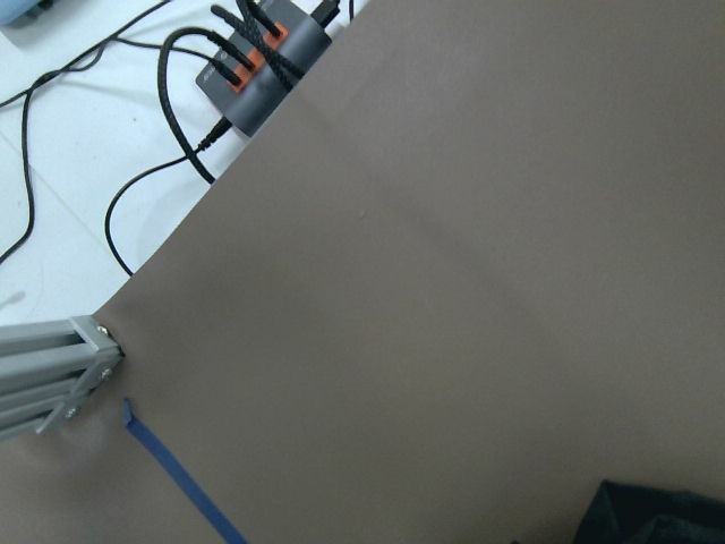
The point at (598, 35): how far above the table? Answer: Its height is 0.0 centimeters.
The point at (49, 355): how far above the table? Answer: Its height is 5.1 centimeters.
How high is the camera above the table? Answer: The camera is at 28.1 centimeters.
